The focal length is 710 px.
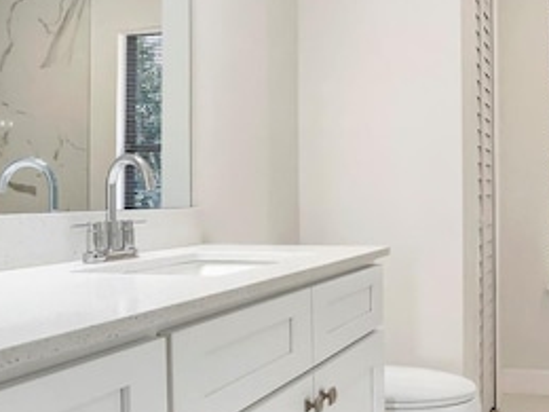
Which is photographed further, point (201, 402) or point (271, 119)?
point (271, 119)

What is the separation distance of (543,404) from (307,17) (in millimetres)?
2134

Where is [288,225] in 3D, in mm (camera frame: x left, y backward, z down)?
(-58, -2617, 68)

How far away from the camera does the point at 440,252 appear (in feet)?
8.05

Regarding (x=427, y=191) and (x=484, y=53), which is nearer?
(x=427, y=191)

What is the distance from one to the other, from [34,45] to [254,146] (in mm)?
913

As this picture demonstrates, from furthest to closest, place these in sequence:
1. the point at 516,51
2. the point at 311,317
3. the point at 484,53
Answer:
the point at 516,51
the point at 484,53
the point at 311,317

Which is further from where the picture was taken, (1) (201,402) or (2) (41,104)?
(2) (41,104)

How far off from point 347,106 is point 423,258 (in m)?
0.62

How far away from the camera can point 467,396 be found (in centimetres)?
203

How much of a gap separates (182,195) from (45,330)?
127 centimetres

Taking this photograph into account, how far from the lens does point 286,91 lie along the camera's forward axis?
2596mm

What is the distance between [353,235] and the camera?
2.58 m

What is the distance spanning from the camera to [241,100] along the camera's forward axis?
2310 mm

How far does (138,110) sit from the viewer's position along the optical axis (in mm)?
1894

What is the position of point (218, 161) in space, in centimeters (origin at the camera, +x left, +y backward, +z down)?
(16, -219, -14)

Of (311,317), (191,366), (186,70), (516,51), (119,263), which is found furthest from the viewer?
(516,51)

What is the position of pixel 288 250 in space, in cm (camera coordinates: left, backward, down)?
(-4, -185, 11)

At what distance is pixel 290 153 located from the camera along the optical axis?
262 centimetres

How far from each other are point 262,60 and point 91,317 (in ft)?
5.59

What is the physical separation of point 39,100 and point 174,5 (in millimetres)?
552

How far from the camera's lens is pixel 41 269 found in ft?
5.02

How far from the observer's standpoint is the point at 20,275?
1422 mm
